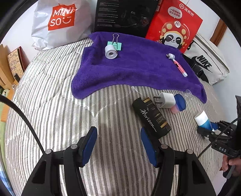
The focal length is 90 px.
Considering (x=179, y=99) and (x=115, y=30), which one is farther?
(x=115, y=30)

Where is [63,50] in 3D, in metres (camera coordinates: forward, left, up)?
(0.219, 0.176, 0.172)

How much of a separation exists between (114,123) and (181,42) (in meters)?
0.455

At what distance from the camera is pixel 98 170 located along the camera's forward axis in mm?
106

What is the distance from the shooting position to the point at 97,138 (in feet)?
0.428

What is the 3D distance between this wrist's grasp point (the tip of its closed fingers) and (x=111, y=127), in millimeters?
17

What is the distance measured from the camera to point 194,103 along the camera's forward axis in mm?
209

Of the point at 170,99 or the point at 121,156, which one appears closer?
the point at 121,156

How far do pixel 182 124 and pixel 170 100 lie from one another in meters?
0.069

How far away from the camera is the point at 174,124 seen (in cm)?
16.3

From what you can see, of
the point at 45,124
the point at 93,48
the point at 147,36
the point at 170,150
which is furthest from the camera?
the point at 147,36

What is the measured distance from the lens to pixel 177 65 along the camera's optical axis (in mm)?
270

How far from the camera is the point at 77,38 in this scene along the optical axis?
238 millimetres

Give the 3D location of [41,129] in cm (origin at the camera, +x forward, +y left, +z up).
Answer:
(11.4, 13.5, -4.3)

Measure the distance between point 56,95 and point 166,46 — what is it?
401 mm

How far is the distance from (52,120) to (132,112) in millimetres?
140

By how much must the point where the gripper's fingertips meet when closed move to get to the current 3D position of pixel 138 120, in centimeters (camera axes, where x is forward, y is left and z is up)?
(2.6, -3.4, 0.8)

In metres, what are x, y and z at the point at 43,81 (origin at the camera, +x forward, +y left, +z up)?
(0.158, 0.175, 0.055)

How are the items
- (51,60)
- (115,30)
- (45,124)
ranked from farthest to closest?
(115,30)
(51,60)
(45,124)

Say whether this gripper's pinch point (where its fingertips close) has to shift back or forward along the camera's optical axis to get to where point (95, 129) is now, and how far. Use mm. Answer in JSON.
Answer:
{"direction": "back", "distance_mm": 19}

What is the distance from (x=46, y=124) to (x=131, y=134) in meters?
0.147

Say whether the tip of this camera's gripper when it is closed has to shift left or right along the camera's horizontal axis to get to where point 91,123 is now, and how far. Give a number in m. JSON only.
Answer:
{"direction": "left", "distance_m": 0.043}

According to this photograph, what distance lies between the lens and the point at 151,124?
144mm

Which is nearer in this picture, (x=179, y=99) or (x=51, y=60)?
(x=179, y=99)

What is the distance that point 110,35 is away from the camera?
0.242 meters

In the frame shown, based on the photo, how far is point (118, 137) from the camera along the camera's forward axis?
137 millimetres

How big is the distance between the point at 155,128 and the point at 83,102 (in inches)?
5.11
